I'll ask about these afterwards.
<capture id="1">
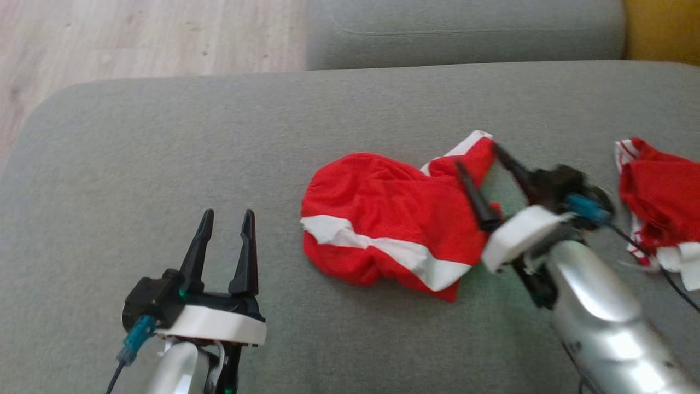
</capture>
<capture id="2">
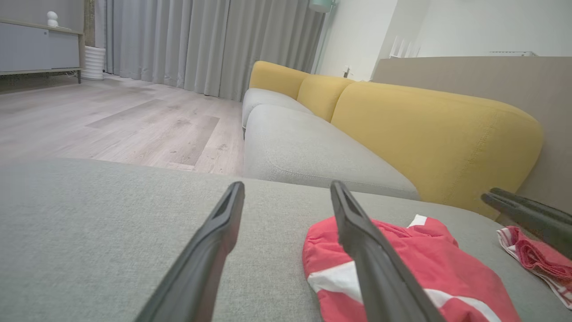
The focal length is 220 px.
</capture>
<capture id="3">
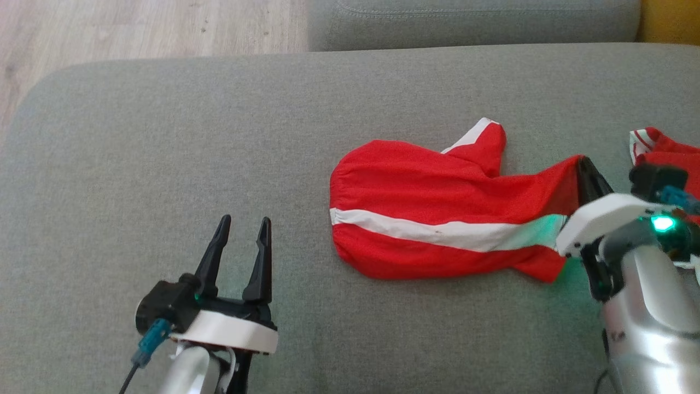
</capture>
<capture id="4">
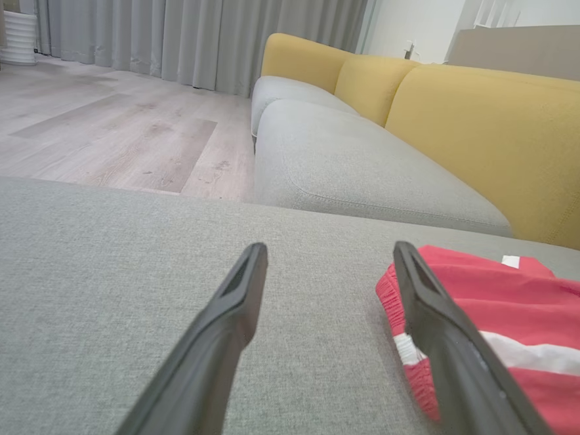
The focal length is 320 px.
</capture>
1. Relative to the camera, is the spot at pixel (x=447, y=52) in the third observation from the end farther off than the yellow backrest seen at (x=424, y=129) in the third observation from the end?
Yes
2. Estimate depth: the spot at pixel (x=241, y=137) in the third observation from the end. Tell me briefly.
Maybe 1.83 meters.
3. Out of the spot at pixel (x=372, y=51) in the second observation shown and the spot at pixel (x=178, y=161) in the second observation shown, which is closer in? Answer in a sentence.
The spot at pixel (x=178, y=161) in the second observation shown is closer to the camera.
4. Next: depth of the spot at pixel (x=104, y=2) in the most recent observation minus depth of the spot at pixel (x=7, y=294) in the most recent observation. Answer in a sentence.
The spot at pixel (x=104, y=2) in the most recent observation is 2.81 meters farther back.
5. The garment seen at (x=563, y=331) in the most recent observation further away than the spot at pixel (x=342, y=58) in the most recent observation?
No
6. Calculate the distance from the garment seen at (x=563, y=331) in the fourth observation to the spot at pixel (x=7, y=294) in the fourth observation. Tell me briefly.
roughly 0.36 meters
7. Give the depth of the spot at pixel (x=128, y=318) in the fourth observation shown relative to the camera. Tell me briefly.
0.21 meters or so.
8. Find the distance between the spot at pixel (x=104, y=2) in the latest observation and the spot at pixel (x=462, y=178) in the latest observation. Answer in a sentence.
That's roughly 3.51 meters.
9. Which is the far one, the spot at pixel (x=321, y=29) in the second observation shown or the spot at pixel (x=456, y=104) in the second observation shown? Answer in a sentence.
The spot at pixel (x=321, y=29) in the second observation shown is further away.
